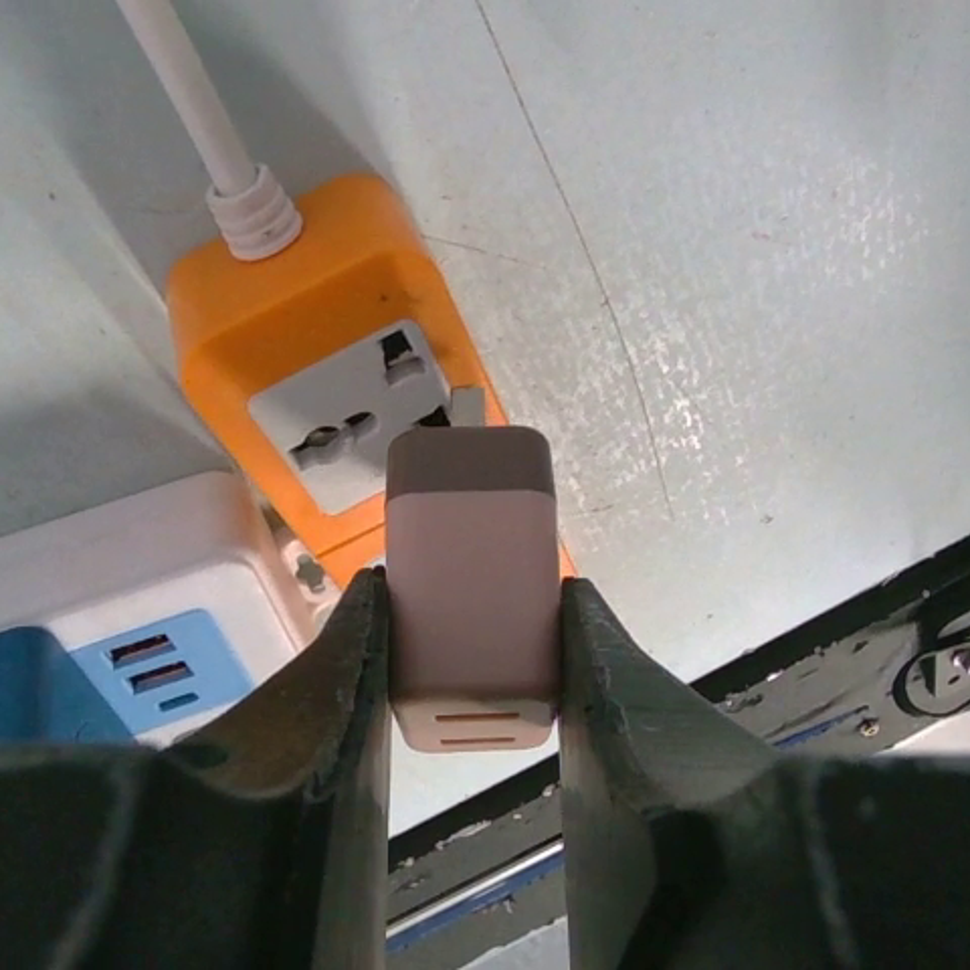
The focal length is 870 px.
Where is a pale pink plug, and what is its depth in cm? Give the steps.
Pixel: (467, 574)
Endpoints: (472, 427), (472, 750)
Apparent size = 750 - 427 = 323 px
Real size ~ 5.2 cm
Distance from the camera = focal length * real size / apparent size = 870 * 5.2 / 323 = 14.0 cm
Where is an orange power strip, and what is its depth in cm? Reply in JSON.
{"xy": [306, 304], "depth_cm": 14.5}
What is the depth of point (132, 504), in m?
0.19
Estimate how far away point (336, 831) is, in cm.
7.5
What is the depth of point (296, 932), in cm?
6.3
